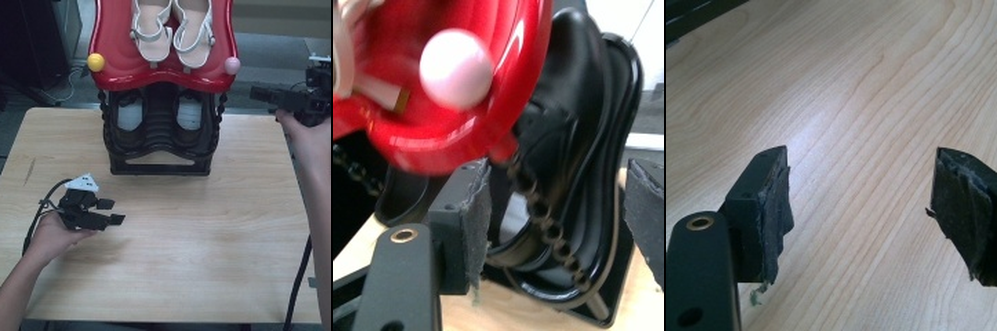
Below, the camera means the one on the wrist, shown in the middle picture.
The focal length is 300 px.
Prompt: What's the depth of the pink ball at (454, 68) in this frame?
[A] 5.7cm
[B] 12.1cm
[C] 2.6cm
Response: B

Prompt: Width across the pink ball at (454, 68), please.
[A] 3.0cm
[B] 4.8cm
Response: A

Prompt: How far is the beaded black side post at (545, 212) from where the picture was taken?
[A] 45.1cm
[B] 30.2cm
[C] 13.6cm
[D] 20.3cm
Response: D

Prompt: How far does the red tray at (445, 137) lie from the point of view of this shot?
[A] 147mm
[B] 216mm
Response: A

